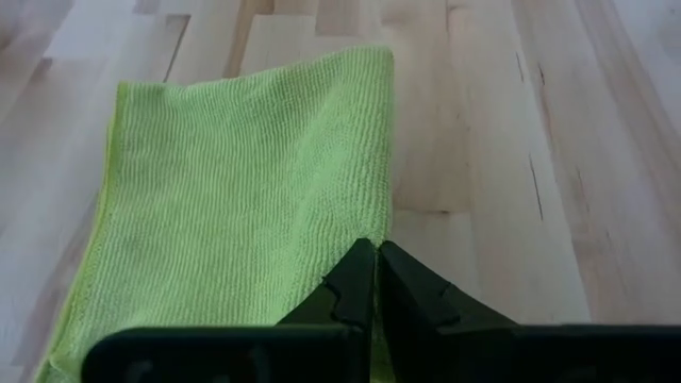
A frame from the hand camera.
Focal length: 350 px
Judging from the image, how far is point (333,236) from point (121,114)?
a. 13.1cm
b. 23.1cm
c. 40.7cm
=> a
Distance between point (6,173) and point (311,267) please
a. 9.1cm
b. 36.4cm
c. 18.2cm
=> c
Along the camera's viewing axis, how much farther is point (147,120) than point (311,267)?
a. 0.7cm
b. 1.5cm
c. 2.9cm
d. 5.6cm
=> d
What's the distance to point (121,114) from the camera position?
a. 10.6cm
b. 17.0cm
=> b
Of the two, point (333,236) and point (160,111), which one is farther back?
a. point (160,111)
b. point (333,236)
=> a
